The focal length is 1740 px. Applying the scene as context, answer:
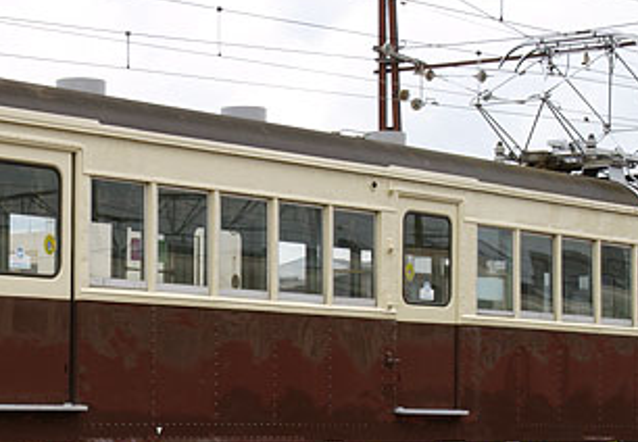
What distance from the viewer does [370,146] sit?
17.2m

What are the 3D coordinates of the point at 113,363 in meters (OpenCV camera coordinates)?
(-1.68, 1.17, 14.20)

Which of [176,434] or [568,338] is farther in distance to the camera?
[568,338]

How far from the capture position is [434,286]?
17.5 m

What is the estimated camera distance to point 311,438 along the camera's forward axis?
16162mm

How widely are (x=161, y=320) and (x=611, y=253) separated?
7.05 meters

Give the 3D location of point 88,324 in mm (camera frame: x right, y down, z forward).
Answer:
(-1866, 835, 14014)

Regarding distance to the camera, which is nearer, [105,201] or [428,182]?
[105,201]

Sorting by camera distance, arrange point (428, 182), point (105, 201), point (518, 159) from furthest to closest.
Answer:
point (518, 159)
point (428, 182)
point (105, 201)

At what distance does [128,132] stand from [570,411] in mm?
7016

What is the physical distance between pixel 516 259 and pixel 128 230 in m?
5.56

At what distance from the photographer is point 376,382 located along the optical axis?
16.8 meters

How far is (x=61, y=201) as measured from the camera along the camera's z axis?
45.5 feet

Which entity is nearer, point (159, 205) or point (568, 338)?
point (159, 205)

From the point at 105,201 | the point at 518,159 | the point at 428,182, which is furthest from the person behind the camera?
the point at 518,159

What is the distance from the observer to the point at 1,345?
43.9 feet

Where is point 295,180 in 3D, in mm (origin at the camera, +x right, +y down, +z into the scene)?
(-221, -370, 15958)

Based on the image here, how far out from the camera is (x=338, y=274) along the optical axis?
53.9ft

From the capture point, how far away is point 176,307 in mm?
14745

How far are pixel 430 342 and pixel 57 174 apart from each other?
5.03 meters

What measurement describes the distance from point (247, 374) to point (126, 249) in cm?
179

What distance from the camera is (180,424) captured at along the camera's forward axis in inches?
584

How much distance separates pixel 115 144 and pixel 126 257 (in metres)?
0.94
